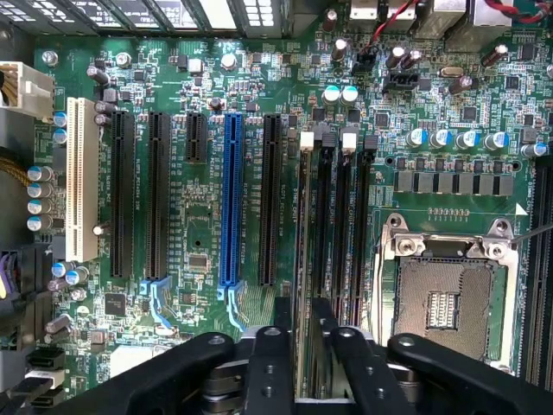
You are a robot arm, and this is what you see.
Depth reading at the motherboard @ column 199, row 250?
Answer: approx. 18.9 centimetres
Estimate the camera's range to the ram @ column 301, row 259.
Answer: approx. 18.5 centimetres
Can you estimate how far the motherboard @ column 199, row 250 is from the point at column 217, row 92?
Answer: approx. 8.7 centimetres
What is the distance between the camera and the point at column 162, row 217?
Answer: approx. 18.5 centimetres
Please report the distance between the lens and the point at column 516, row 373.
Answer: approx. 18.3 centimetres
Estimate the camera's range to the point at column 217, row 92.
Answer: approx. 18.5 centimetres
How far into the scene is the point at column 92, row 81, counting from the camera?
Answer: approx. 18.7 centimetres
